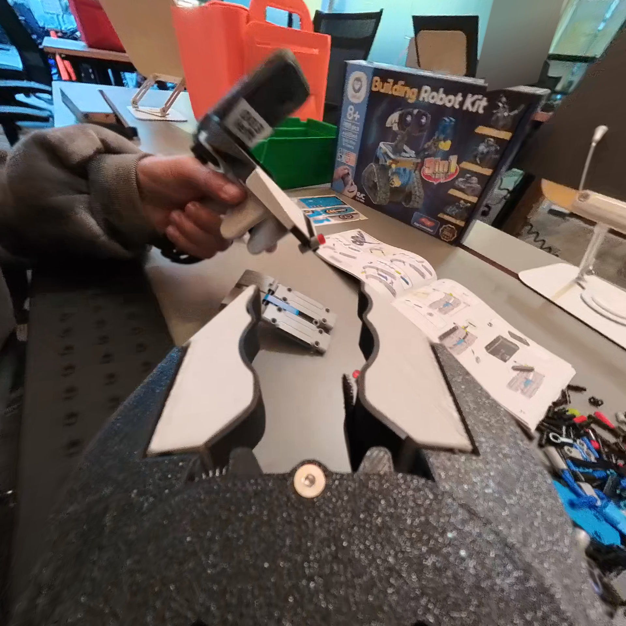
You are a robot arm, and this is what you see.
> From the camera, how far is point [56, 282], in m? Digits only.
0.262
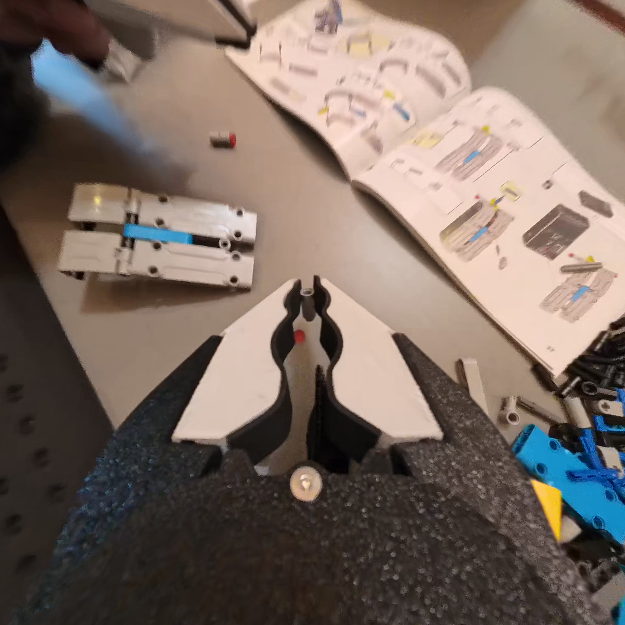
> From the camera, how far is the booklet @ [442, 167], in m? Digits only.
0.191
